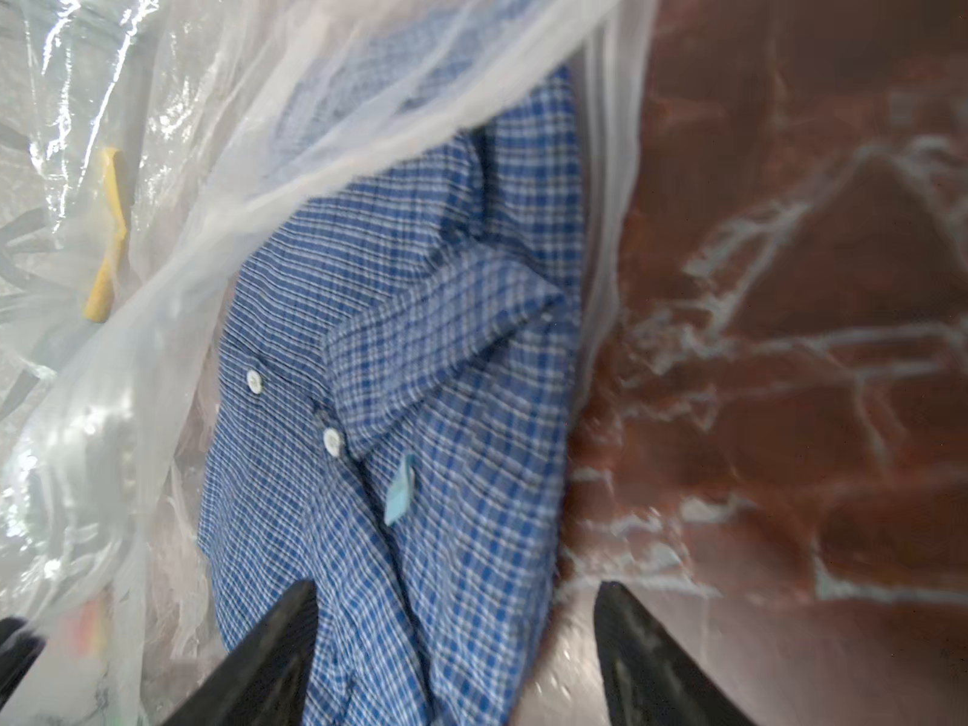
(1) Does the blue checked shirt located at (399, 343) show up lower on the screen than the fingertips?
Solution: no
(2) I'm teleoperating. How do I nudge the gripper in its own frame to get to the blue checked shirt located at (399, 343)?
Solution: left by 23 mm, then up by 22 mm, then forward by 86 mm
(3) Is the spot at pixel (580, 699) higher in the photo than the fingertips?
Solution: no
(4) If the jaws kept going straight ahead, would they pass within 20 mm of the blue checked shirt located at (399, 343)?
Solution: no
